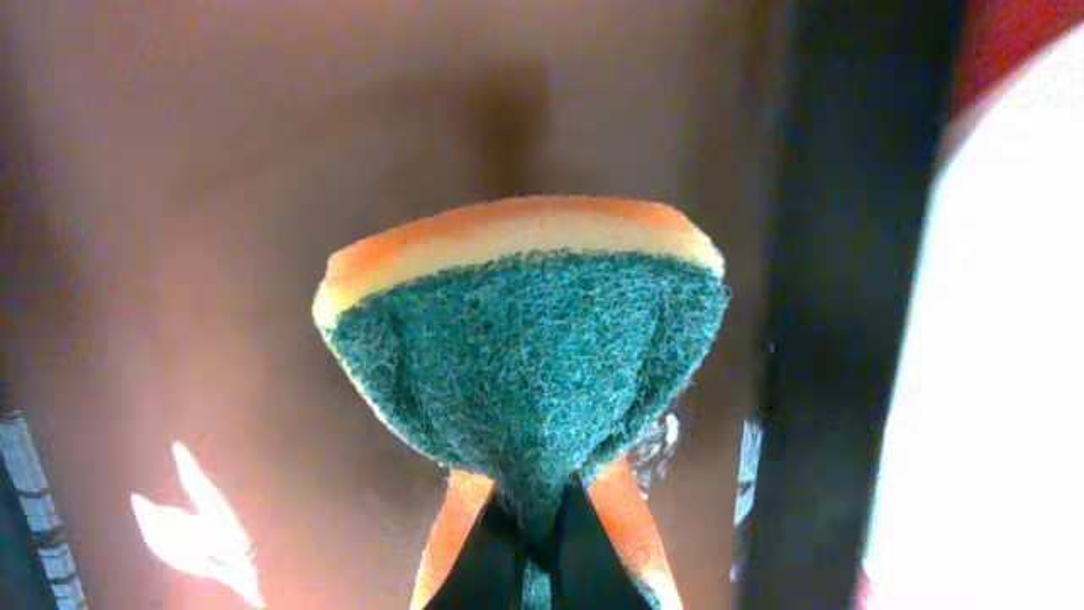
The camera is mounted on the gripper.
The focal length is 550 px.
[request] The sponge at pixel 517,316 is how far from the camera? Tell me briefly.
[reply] The estimated depth of the sponge at pixel 517,316 from the camera is 6.8 centimetres.
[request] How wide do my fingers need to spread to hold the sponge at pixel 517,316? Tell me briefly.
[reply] The width of the sponge at pixel 517,316 is 5.1 centimetres.
